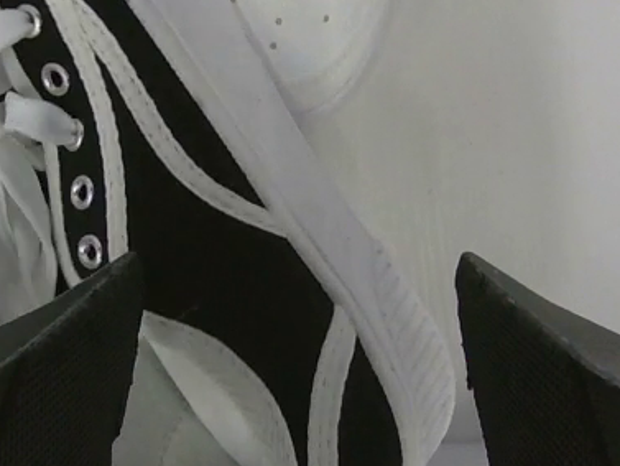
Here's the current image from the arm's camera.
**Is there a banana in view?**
No, there is no banana in view.

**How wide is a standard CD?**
A standard CD is about 12 centimetres across.

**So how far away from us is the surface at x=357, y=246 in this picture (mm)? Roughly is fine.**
about 171 mm

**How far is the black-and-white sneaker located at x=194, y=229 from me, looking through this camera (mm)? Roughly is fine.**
about 150 mm

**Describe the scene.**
A black sneaker with white trim, white laces and metal eyelets lies on a pale surface. Part of a white, rounded object with small dark dots shows at the top. Two dark gripper fingers reach in from the lower left and right.

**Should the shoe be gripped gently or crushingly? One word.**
Gently

